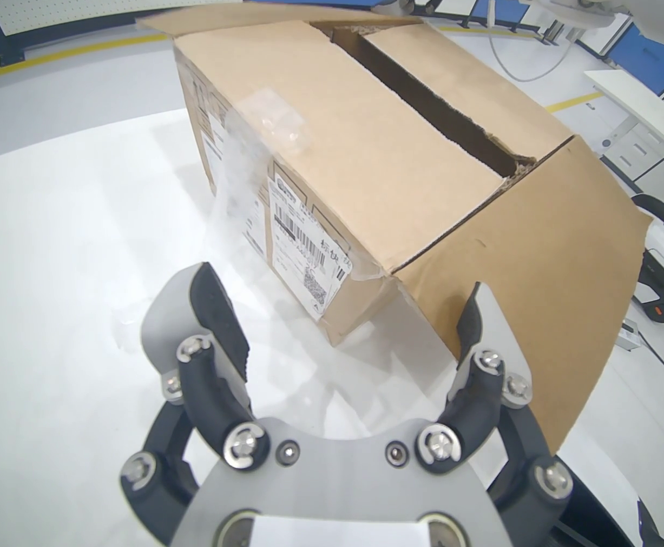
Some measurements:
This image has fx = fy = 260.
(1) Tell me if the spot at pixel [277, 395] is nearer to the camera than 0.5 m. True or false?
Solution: True.
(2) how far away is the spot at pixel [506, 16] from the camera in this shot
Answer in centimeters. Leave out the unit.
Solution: 315.0
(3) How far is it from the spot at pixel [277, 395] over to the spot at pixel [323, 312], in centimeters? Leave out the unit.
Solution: 8.5
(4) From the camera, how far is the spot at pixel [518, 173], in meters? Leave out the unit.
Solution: 0.190
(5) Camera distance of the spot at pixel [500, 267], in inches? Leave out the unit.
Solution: 5.5
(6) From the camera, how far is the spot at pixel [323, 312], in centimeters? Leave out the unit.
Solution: 22.1
